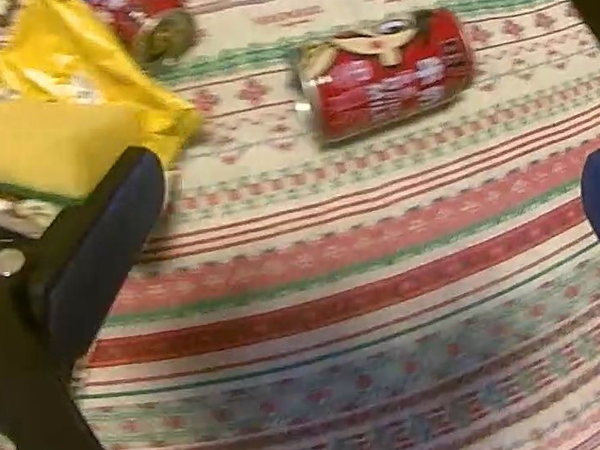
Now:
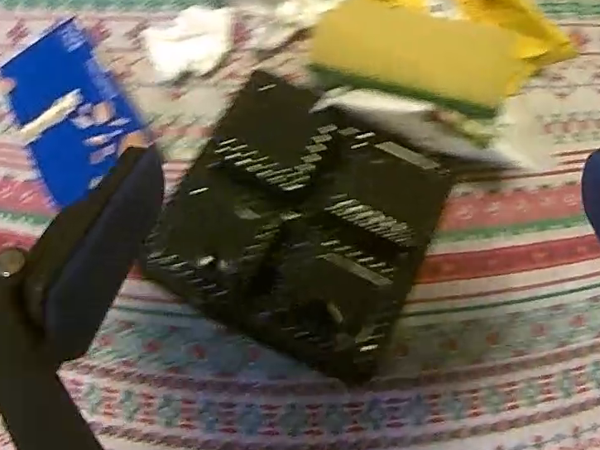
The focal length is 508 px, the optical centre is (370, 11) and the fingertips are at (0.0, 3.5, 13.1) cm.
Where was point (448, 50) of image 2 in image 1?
[33, 145]
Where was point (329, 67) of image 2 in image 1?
out of view
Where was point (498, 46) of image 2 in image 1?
[82, 133]
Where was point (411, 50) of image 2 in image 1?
[9, 150]
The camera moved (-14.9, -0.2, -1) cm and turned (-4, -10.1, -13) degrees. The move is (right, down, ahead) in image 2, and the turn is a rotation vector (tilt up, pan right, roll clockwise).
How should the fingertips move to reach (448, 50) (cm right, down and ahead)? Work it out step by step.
Match in image 1: (33, 145)
Lens distortion: too large to triangulate
Depth ~ 20.9 cm
Right of the camera = (x - centre x) * depth / focal length = (448 - 370) * 20.9 / 508 = 3.2 cm
Down from the camera = (y - centre y) * depth / focal length = (50 - 11) * 20.9 / 508 = 1.6 cm
From the fingertips = (right, down, depth) - fingertips = (3.2, 1.6, 20.9) - (0.0, 3.5, 13.1) = (3.2, -1.9, 7.8) cm
Would the fingertips close on that exact spot? no
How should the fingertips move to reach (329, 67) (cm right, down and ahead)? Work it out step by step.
Match in image 1: out of view, so can't triangulate
Depth ~ 21.8 cm
Right of the camera = (x - centre x) * depth / focal length = (329 - 370) * 21.8 / 508 = -1.8 cm
Down from the camera = (y - centre y) * depth / focal length = (67 - 11) * 21.8 / 508 = 2.4 cm
From the fingertips = (right, down, depth) - fingertips = (-1.8, 2.4, 21.8) - (0.0, 3.5, 13.1) = (-1.8, -1.1, 8.7) cm
Would the fingertips close on that exact spot? no
